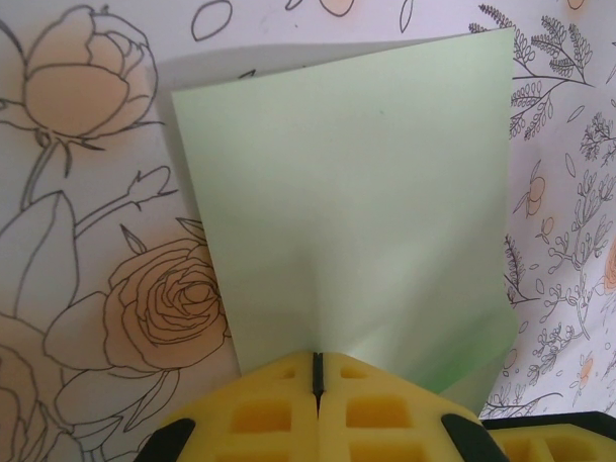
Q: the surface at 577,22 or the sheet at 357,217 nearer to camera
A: The sheet at 357,217 is in front.
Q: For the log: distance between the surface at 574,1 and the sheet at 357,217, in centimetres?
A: Around 9.8 centimetres, point to point.
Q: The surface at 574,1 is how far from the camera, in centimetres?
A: Looks like 11.5 centimetres.
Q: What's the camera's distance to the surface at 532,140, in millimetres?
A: 123 millimetres or so.
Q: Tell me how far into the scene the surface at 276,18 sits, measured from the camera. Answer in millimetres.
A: I'd say 68 millimetres.
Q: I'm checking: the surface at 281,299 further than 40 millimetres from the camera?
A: Yes
